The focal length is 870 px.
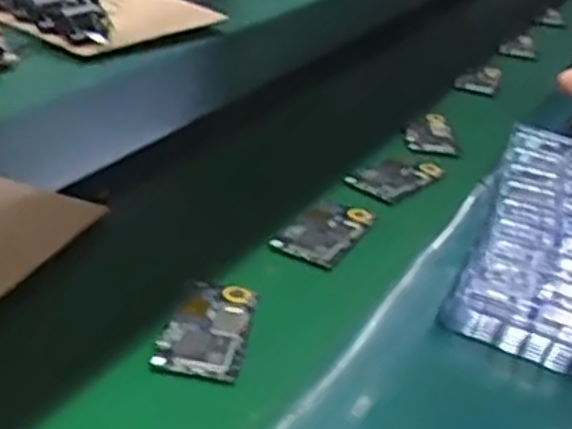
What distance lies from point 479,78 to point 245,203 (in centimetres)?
40.1

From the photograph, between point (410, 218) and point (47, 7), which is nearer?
point (410, 218)

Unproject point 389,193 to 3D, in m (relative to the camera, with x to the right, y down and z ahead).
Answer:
(0.112, -0.023, 0.939)

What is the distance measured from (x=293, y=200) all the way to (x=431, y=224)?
341 millimetres

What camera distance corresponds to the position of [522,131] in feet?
3.40

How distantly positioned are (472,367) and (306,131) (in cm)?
61.2

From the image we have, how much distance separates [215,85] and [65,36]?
27.6 centimetres

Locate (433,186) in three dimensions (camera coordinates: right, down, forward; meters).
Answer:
(0.165, -0.031, 0.964)

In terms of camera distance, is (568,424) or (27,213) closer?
(568,424)

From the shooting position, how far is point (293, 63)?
1.49 metres

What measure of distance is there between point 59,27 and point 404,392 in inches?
30.24

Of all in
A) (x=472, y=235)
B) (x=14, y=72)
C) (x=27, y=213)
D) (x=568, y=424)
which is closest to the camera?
(x=568, y=424)

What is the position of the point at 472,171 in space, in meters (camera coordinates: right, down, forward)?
(0.222, -0.051, 1.024)

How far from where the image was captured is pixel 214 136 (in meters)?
1.15

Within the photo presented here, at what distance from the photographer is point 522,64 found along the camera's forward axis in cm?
142.8

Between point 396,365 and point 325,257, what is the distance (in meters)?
0.16

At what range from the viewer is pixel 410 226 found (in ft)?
2.96

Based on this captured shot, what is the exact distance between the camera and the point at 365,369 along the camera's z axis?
2.214 feet

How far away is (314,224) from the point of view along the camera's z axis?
2.844ft

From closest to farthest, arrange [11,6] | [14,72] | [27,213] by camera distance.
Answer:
1. [27,213]
2. [14,72]
3. [11,6]

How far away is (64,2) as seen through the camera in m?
1.25

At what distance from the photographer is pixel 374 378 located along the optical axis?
0.67m

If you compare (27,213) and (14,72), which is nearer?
(27,213)
